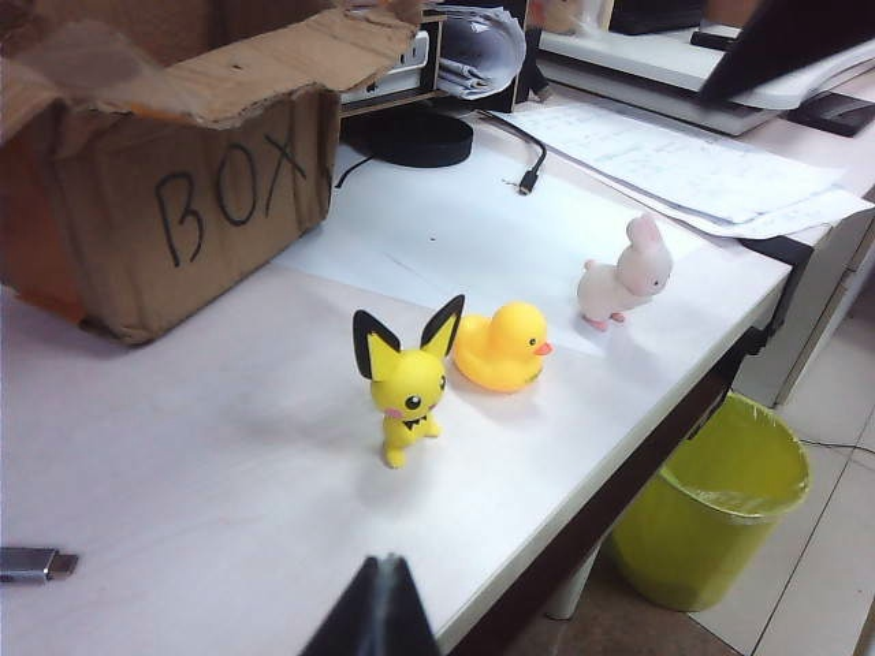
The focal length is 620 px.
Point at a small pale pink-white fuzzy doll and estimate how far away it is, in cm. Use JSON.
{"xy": [611, 290], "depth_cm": 35.0}
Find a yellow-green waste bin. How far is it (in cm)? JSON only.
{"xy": [700, 518], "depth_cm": 80.2}
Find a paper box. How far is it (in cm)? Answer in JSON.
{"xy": [156, 181], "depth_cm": 27.9}
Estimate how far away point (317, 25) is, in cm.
31.2
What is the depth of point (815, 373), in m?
1.429
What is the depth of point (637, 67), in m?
0.701
